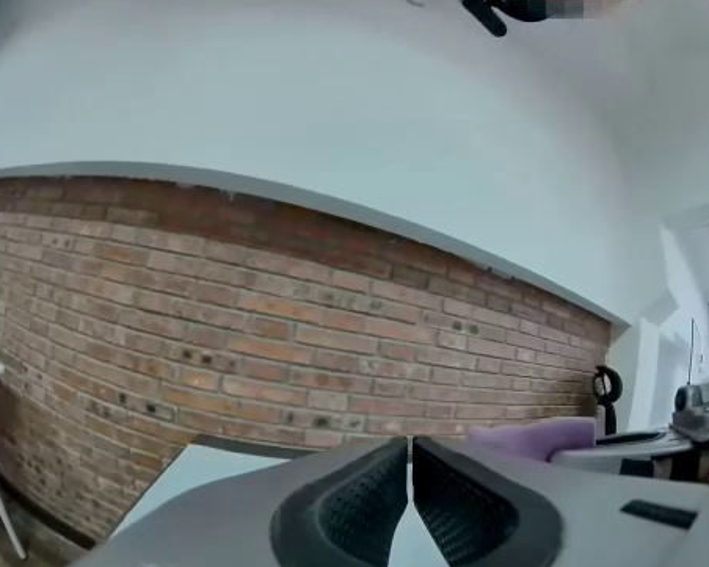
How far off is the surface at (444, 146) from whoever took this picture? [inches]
The surface at (444, 146) sits about 25.8 in away.
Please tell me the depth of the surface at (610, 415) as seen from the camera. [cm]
Looks like 50.0 cm.
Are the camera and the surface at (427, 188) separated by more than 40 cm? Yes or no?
Yes.
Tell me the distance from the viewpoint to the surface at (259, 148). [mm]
561 mm, roughly.
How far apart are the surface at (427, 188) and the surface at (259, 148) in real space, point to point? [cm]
Best guess: 44.1 cm.
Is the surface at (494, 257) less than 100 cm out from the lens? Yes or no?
Yes.
